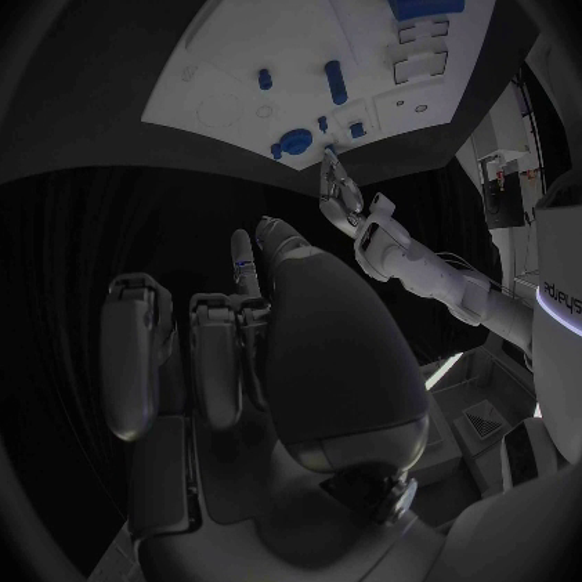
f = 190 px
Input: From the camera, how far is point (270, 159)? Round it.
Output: Around 38 centimetres.
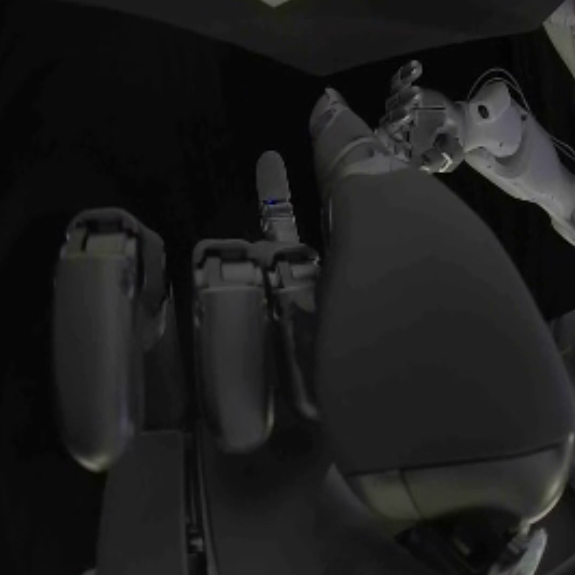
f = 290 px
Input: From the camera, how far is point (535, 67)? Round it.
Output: Around 77 centimetres.
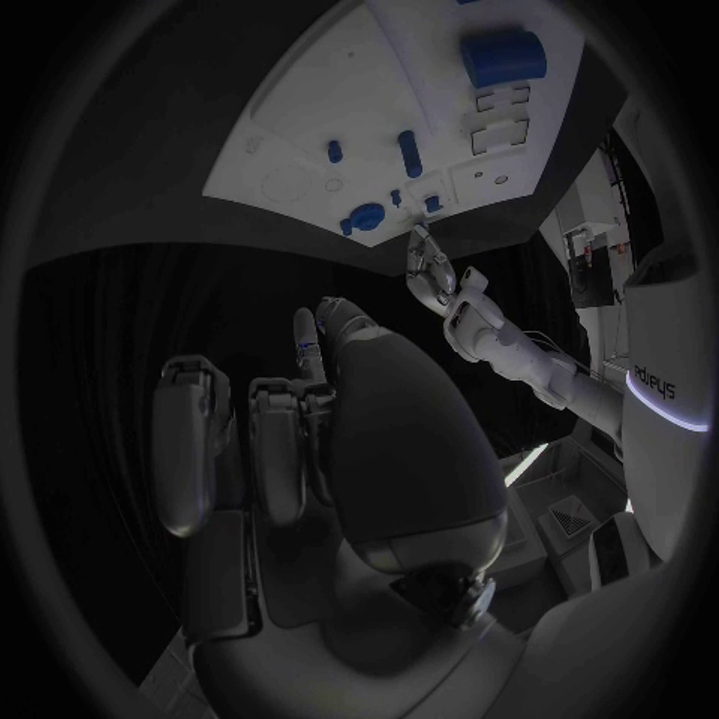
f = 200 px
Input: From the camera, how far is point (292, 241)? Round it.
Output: Around 37 centimetres.
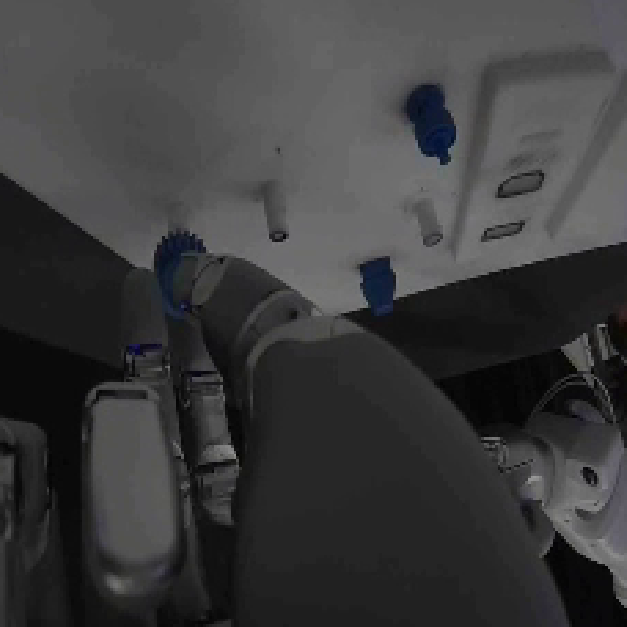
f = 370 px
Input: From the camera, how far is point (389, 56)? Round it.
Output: Around 11 centimetres.
